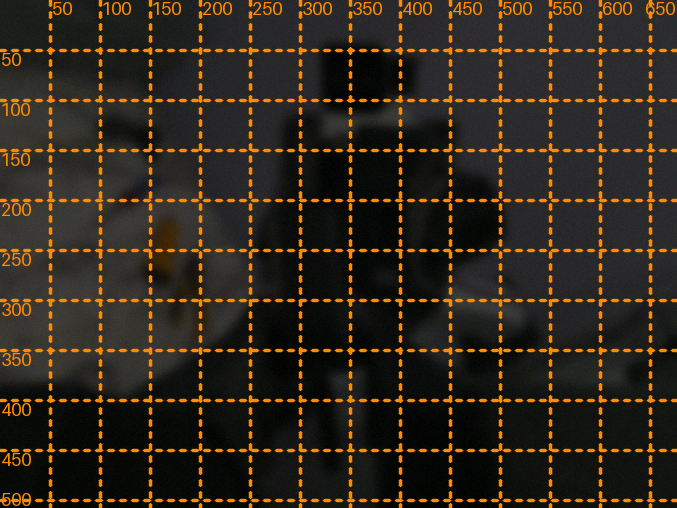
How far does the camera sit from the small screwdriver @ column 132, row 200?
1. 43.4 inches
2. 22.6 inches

2

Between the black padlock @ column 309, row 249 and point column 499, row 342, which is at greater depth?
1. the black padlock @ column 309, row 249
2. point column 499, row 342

2

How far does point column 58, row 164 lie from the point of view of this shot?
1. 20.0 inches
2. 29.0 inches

1

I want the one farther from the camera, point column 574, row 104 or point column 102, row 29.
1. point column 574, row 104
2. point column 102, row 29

1

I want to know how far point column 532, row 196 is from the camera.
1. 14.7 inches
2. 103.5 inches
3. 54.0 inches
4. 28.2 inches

4

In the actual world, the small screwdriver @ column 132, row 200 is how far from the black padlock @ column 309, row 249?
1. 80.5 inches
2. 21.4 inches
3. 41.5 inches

2

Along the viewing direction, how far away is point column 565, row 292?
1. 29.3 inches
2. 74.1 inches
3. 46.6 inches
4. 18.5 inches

1

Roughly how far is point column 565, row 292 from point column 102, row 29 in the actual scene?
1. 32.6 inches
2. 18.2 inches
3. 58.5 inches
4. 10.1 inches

1

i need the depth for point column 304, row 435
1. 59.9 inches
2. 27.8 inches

2

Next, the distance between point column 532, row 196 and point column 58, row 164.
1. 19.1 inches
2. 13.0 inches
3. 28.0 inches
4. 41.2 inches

3

